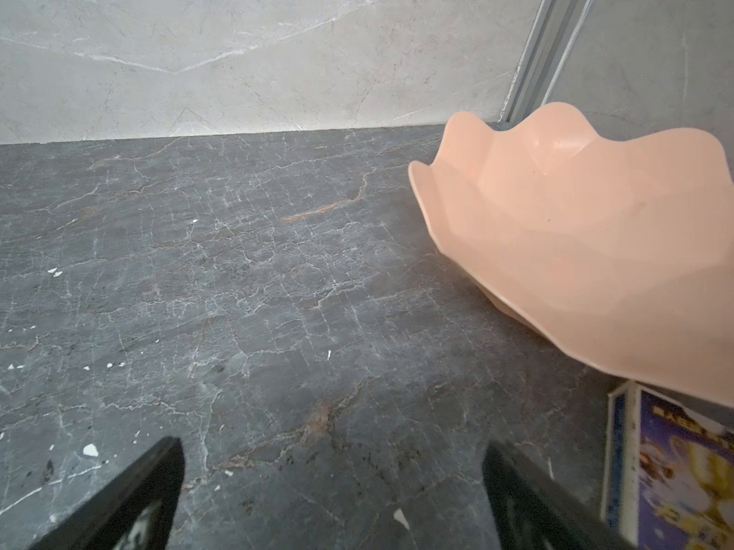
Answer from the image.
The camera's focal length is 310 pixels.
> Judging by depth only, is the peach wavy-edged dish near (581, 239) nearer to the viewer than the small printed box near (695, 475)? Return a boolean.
false
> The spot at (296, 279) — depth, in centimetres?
approximately 23.1 centimetres
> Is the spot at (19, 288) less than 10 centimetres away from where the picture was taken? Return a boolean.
false
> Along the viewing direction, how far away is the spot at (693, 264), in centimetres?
approximately 24.2 centimetres
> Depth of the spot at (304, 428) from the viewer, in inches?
approximately 6.5 inches
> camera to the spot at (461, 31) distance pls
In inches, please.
approximately 15.1 inches
